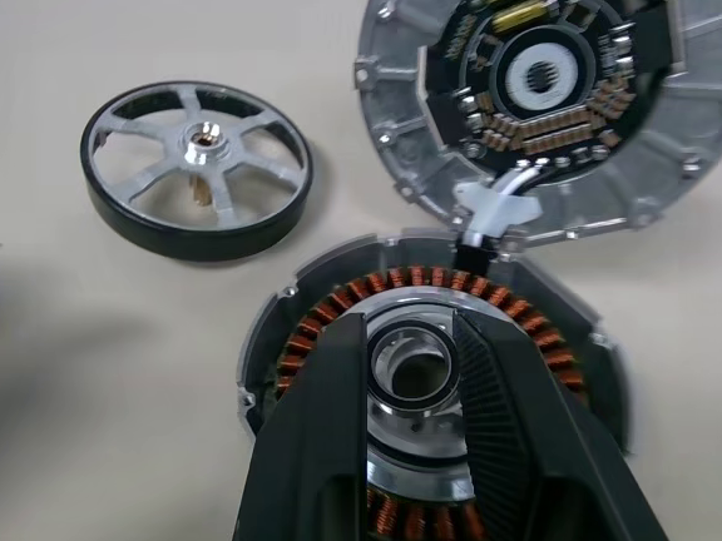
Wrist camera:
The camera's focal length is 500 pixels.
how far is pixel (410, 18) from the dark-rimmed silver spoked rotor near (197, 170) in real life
9.3 centimetres
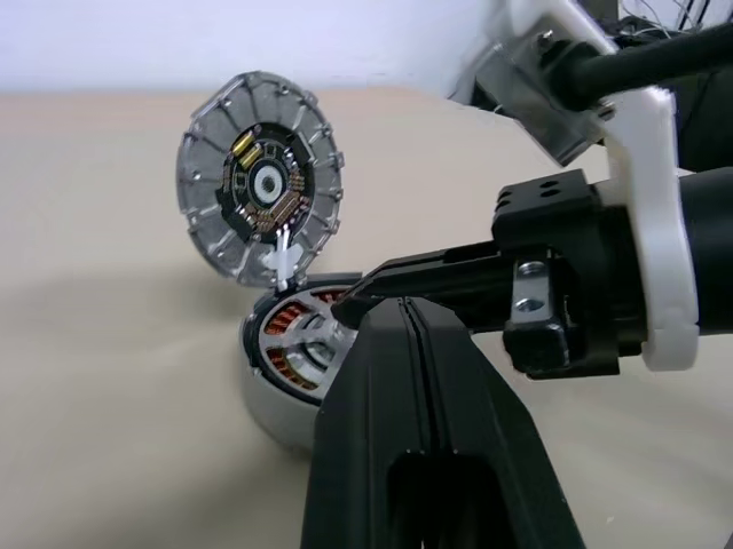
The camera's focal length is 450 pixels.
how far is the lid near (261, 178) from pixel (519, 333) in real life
13.7 centimetres
